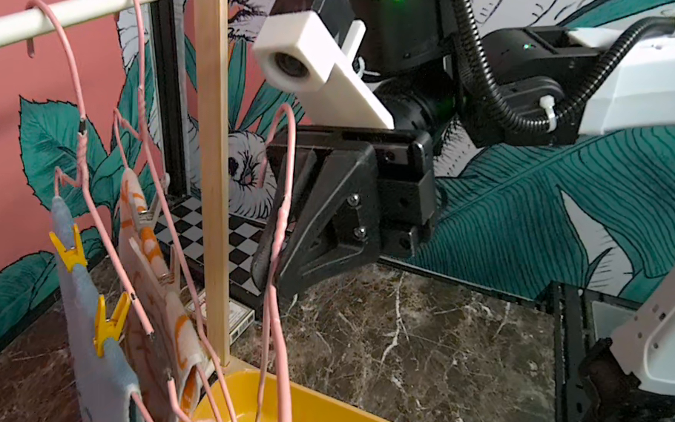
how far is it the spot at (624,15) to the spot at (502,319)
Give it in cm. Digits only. 42.0
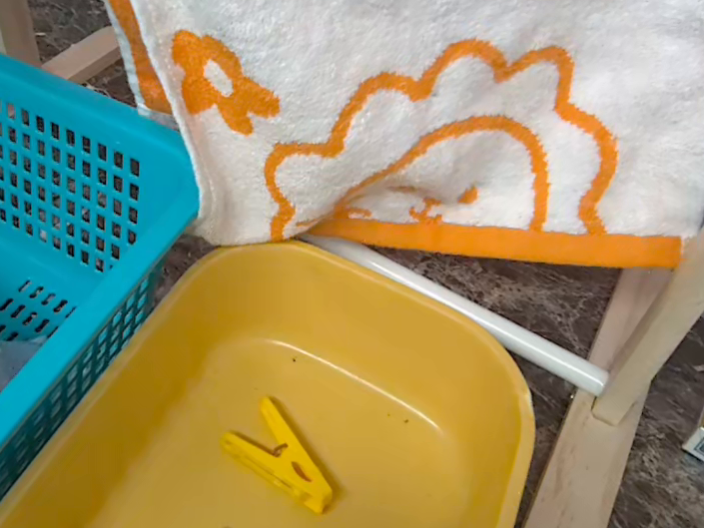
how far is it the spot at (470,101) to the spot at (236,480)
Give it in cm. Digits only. 19.0
